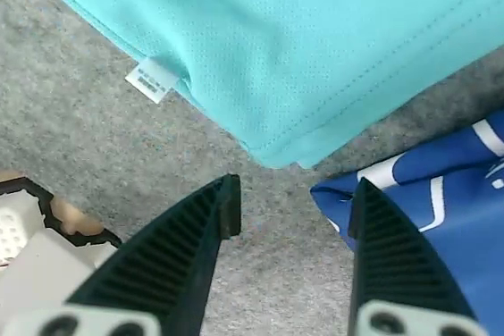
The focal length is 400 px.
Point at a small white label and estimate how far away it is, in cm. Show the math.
Pixel: (148, 77)
Edges: (137, 66), (167, 91)
Size in pixels = √((167 - 137)² + (91 - 66)²) = 39 px
True size ≈ 1.5 cm
Distance = focal length · true size / size in pixels = 400 · 1.5 / 39 = 15.4 cm
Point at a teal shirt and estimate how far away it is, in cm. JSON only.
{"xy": [299, 22], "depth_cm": 14.3}
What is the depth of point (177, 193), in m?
0.207
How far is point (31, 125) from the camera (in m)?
0.201
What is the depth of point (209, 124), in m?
0.178
